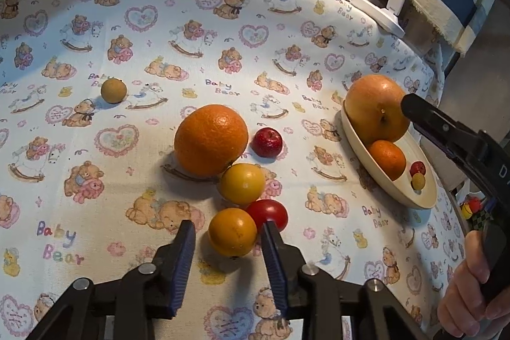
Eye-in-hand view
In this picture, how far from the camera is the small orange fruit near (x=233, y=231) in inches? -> The photo places the small orange fruit near (x=233, y=231) at a depth of 4.6 inches.
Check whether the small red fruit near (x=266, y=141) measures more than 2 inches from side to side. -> No
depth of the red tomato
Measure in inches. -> The distance between the lens and the red tomato is 5.3 inches.
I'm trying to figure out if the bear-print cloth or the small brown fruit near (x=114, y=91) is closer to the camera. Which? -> Between the bear-print cloth and the small brown fruit near (x=114, y=91), the lens is nearest to the bear-print cloth.
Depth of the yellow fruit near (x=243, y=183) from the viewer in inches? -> The yellow fruit near (x=243, y=183) sits 5.5 inches from the camera.
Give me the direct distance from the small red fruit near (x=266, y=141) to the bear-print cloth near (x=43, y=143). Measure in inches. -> distance from the small red fruit near (x=266, y=141) to the bear-print cloth is roughly 7.3 inches
